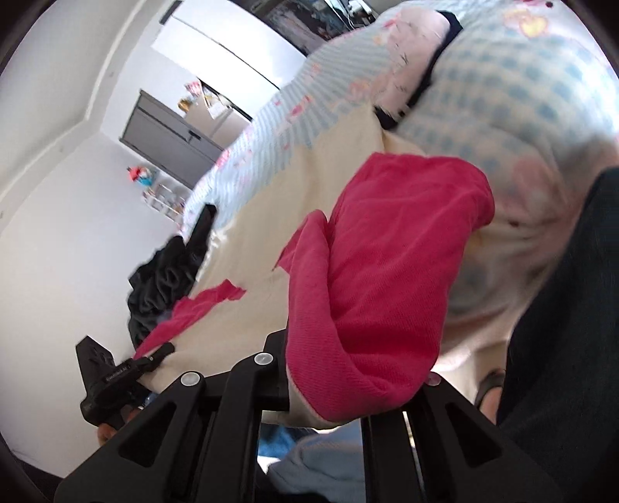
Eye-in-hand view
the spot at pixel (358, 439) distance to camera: 10.1 inches
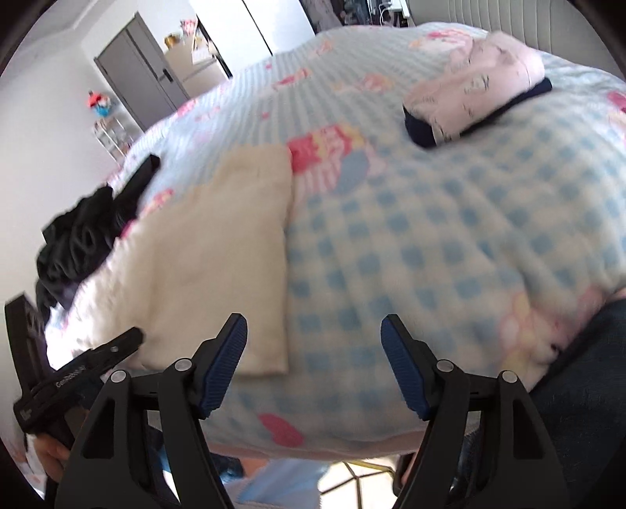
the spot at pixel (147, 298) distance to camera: 9.2 inches
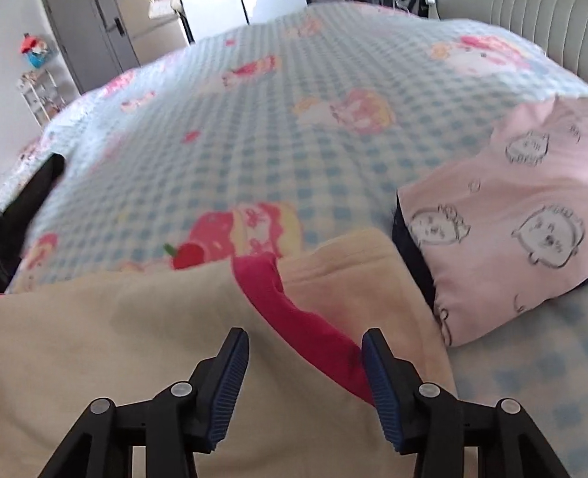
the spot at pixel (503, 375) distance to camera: 4.4 inches
